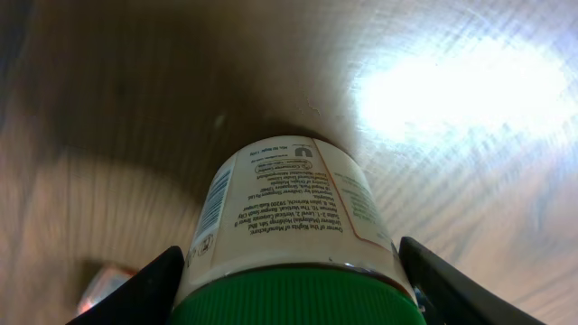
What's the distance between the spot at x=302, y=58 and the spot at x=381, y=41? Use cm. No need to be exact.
About 3 cm, straight-line.

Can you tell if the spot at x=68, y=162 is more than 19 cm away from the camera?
Nope

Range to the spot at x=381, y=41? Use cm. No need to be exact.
It's about 10 cm away.

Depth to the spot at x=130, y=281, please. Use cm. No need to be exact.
7 cm, roughly.

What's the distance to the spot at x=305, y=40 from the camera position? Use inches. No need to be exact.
Roughly 4 in.

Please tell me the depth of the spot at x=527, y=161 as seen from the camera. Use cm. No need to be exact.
About 12 cm.

